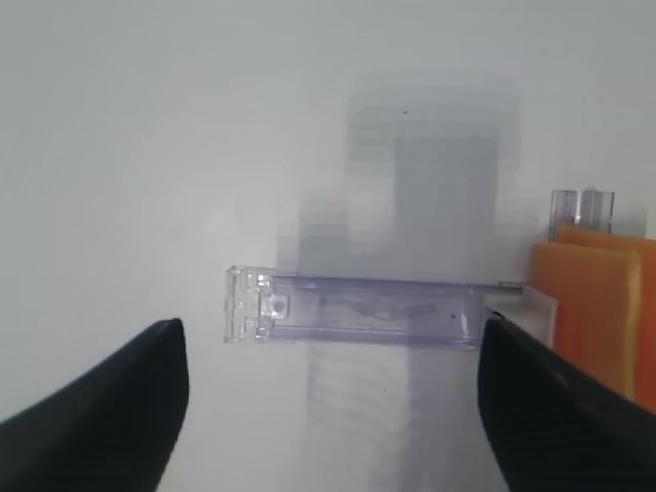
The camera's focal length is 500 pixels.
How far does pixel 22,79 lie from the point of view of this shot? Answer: approximately 25.8 cm
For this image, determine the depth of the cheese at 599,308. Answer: approximately 18.6 cm
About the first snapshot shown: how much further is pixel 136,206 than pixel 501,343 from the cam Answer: approximately 15.8 cm
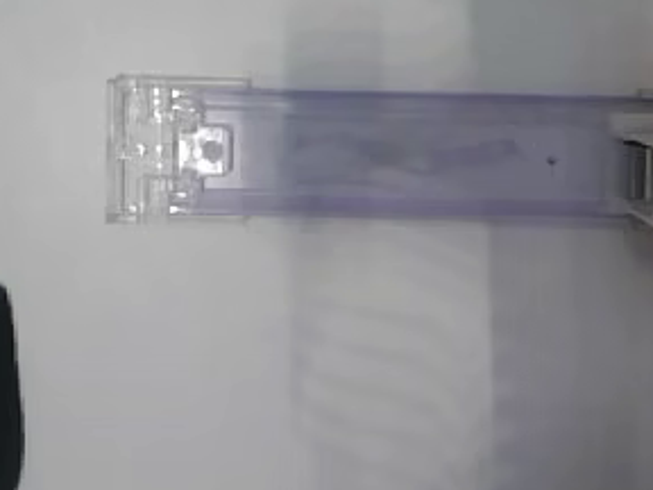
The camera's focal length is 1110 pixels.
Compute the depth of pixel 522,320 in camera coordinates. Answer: approximately 31.0 cm
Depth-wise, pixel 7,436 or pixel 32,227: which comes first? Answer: pixel 7,436
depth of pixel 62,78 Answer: approximately 29.7 cm
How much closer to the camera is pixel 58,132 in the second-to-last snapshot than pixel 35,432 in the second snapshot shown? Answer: 5.8 cm
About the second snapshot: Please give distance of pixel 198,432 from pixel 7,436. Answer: approximately 19.9 cm
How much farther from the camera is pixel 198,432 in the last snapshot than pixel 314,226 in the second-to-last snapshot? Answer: 5.7 cm
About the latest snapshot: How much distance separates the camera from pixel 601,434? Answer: approximately 31.6 cm
